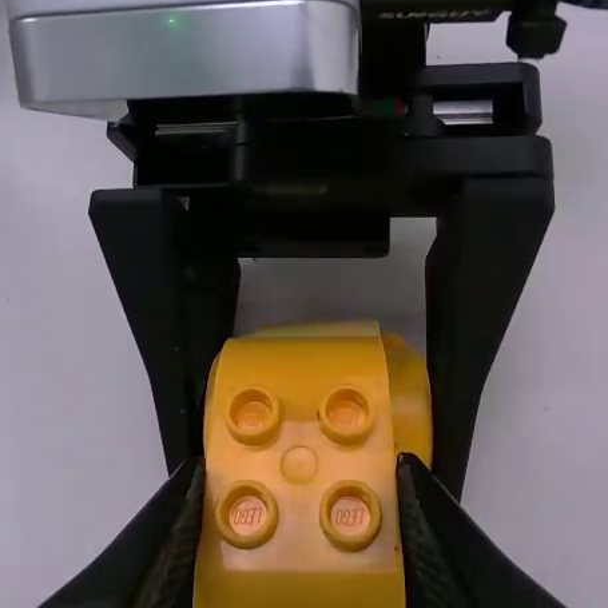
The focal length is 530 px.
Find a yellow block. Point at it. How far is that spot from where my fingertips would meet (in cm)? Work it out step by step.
Where the fingertips would meet: pixel (303, 485), depth ≈ 9.5 cm
Yellow block: pixel (299, 548), depth ≈ 8.4 cm
Forward = object depth - fingertip depth = 8.4 - 9.5 = -1.1 cm
Right of the fingertips ≈ -0.1 cm
Down from the fingertips ≈ 0.6 cm
Total distance = √(forward² + right² + down²) = √((-1.1)² + (-0.1)² + 0.6²) = 1.3 cm
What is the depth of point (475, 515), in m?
0.138
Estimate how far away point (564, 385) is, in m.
0.159
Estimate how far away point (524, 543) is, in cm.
13.3
